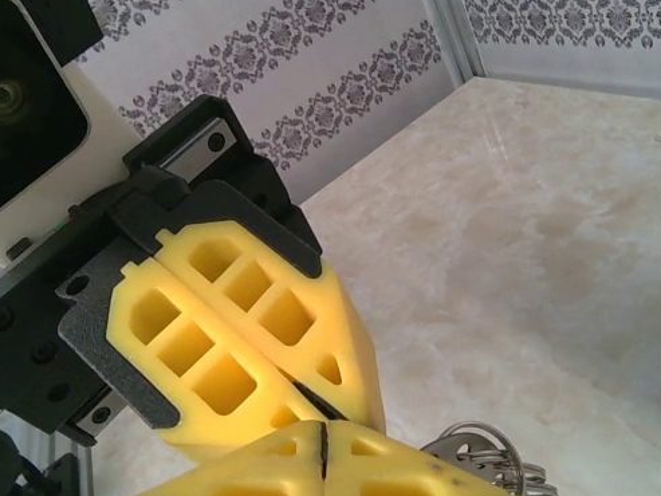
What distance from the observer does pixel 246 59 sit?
71.4cm

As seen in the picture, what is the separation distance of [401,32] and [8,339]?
30.52 inches

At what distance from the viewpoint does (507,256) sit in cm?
49.1

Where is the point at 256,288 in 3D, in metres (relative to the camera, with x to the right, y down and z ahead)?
(-0.017, 0.010, 0.125)

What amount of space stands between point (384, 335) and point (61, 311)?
1.232ft

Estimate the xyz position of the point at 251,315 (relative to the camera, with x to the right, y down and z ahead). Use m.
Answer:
(-0.018, 0.015, 0.117)

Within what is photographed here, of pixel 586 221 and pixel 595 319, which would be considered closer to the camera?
pixel 595 319

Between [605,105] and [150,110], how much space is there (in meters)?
0.552

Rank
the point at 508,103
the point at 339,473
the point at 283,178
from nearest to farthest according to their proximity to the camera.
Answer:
the point at 339,473, the point at 508,103, the point at 283,178

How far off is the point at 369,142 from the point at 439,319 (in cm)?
43.5

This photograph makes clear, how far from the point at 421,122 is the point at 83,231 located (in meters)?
0.695

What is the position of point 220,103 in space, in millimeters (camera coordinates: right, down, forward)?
(-35, -45, 165)

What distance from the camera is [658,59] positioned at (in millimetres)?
574

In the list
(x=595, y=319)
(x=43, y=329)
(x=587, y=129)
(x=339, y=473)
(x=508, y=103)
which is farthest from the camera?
(x=508, y=103)

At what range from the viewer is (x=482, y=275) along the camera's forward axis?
0.487 meters

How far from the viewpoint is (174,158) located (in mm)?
159

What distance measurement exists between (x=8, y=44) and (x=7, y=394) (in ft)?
0.282

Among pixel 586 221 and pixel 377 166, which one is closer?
pixel 586 221

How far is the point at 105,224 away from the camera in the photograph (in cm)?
14.2

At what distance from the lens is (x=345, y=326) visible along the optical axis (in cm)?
11.5

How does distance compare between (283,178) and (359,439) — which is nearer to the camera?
(359,439)

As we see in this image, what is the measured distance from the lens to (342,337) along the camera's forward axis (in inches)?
4.46

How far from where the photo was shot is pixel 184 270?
12.4 centimetres
